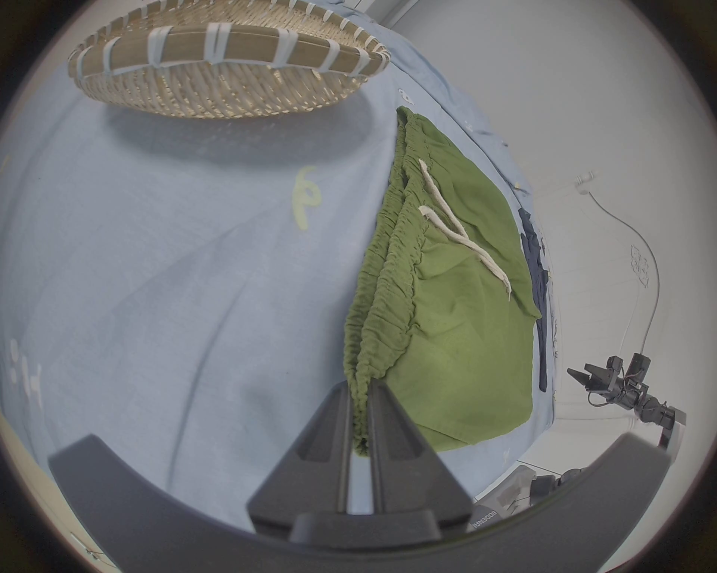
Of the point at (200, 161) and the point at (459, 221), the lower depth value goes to the point at (200, 161).
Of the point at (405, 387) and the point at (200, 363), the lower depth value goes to the point at (200, 363).
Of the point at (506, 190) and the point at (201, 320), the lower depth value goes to the point at (201, 320).
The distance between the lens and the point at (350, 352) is 10.0 cm.
